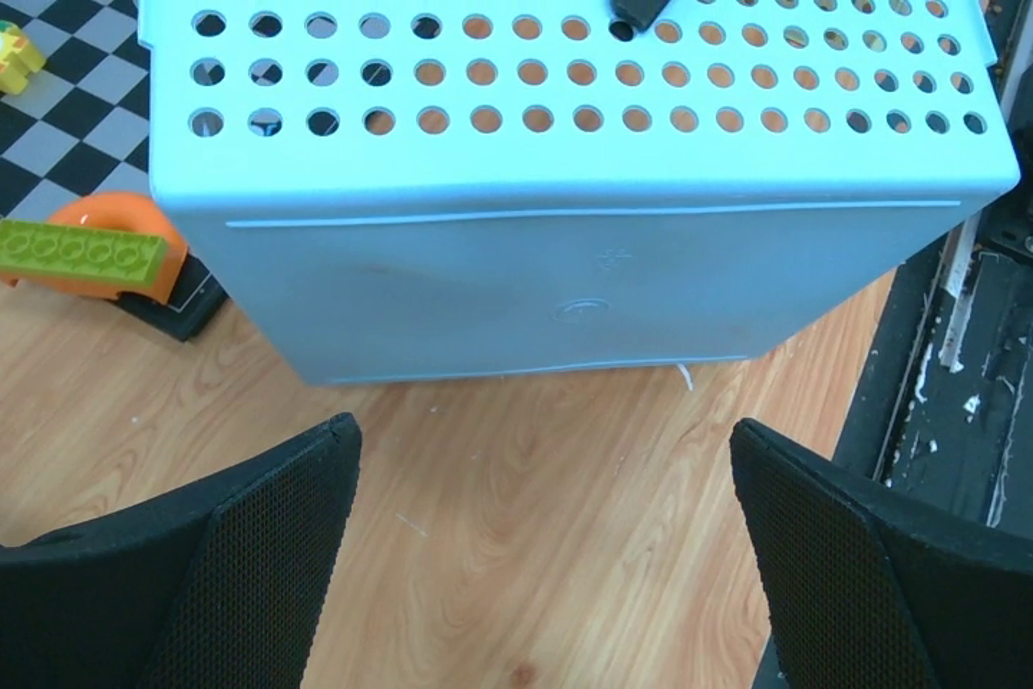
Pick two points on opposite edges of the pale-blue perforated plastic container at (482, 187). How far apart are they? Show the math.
True span ≈ 25.5 cm
Edges: (152, 191), (1003, 191)
Span in pixels = 1003 - 152 = 851 px
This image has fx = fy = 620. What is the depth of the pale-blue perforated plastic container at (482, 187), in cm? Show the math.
Distance = focal length × true span / span in pixels = 620 × 25.5 / 851 = 18.6 cm
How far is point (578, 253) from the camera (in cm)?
21.5
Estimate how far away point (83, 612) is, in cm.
6.2
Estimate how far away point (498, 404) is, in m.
0.394
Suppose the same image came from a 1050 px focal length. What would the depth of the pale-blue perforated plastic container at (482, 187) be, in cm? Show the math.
Distance = focal length × true span / span in pixels = 1050 × 25.5 / 851 = 31.5 cm
